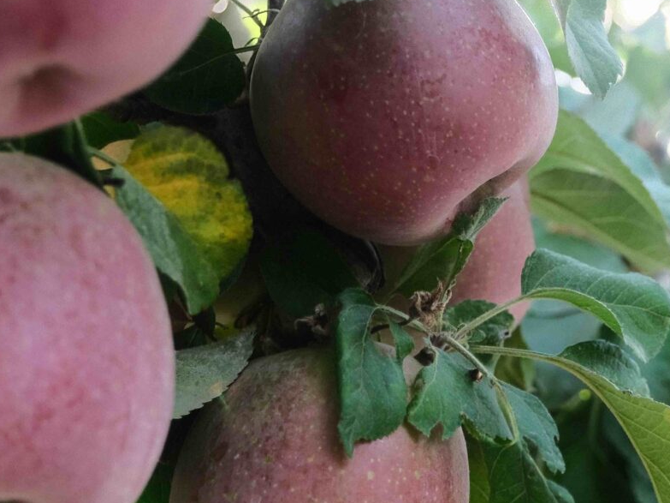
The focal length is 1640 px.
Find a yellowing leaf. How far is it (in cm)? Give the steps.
Location: (188, 207)
Edge pixels: (156, 127), (213, 296)
Span in the image = √((213 - 156)² + (296 - 127)²) = 178 px
True span ≈ 3.9 cm
Depth = focal length × true span / span in the image = 1640 × 3.9 / 178 = 35.9 cm
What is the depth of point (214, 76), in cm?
38.1
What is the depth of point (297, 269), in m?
0.392
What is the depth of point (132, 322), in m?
0.308
